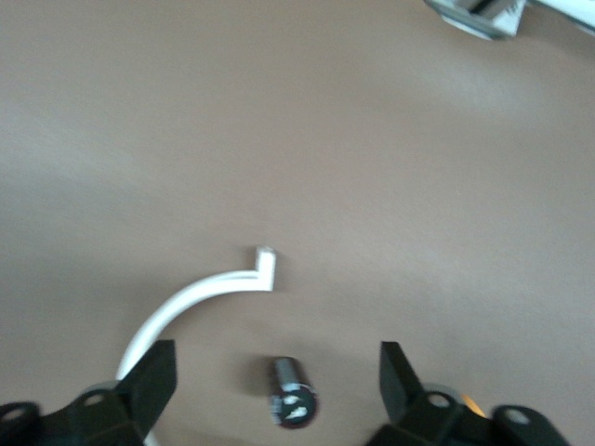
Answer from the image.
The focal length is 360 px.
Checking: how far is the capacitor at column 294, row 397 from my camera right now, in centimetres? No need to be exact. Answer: About 21 cm.
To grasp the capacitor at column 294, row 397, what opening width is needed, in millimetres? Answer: About 27 mm.
